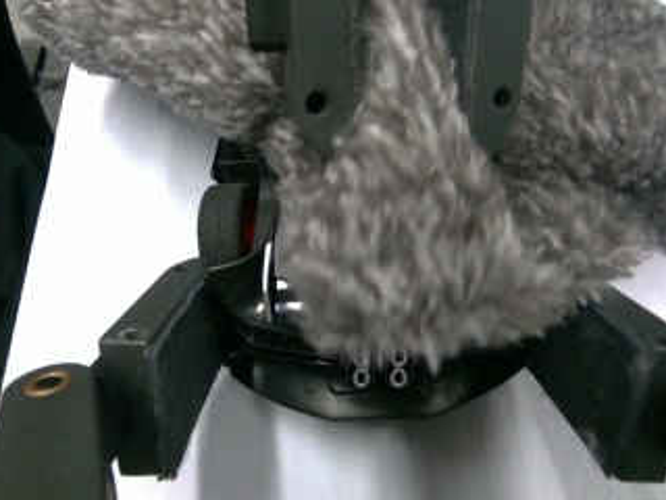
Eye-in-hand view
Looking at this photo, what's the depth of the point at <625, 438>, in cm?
6.1 cm or so.
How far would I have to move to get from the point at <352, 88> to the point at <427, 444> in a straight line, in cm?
8.0 cm
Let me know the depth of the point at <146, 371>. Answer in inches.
About 2.3 in from the camera.
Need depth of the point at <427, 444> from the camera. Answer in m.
0.102 m from the camera.
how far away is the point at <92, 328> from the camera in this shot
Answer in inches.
Its depth is about 4.5 in.
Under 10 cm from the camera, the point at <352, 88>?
Yep
